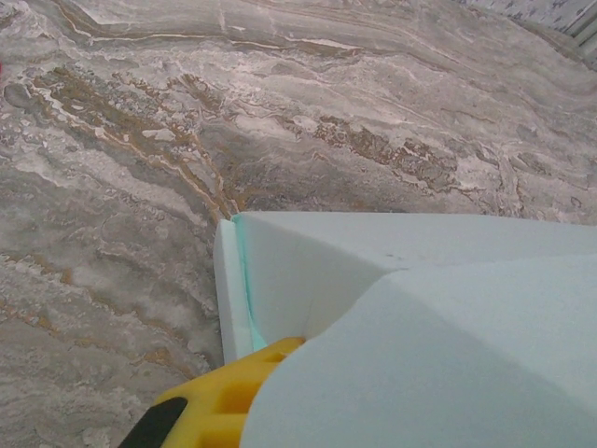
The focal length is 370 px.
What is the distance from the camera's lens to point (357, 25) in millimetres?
321

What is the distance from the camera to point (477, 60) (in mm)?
380

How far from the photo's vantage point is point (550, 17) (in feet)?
1.765

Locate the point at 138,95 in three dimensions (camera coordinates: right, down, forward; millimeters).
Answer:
(-92, -72, 204)

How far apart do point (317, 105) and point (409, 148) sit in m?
0.077

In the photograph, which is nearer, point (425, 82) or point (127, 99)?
point (127, 99)

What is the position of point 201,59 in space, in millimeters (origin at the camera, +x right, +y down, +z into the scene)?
(-65, -106, 234)

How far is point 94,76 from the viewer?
0.199 meters

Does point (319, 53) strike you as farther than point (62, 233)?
Yes

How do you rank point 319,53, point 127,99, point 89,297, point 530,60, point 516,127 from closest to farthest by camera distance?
point 89,297 < point 127,99 < point 319,53 < point 516,127 < point 530,60

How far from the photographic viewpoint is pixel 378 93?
0.288 metres

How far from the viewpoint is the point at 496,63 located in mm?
395

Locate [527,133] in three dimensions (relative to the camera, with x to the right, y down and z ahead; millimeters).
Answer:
(219, -89, 354)

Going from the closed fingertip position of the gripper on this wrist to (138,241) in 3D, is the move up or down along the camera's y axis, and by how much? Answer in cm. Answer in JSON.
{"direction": "up", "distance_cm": 2.7}

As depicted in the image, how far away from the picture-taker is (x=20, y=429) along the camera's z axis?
12.7 centimetres

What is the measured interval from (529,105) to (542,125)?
27 millimetres

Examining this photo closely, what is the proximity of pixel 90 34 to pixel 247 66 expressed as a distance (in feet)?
0.305

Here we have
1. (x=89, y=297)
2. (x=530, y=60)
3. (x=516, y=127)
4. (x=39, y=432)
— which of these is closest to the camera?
(x=39, y=432)

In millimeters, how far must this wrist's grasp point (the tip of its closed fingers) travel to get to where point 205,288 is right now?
92

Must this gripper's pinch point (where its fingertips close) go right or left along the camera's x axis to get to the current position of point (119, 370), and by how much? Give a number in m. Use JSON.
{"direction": "left", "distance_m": 0.075}

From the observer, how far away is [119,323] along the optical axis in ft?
0.500

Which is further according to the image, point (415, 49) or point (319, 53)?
point (415, 49)

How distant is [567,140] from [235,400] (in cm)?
44.0

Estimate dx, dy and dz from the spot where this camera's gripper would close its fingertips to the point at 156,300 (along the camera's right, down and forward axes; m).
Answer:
(-0.066, -0.002, 0.069)

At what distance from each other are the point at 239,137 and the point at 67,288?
11.9 cm

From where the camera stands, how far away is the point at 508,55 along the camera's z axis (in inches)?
16.40

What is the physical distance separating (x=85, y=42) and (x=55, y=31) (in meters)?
0.015
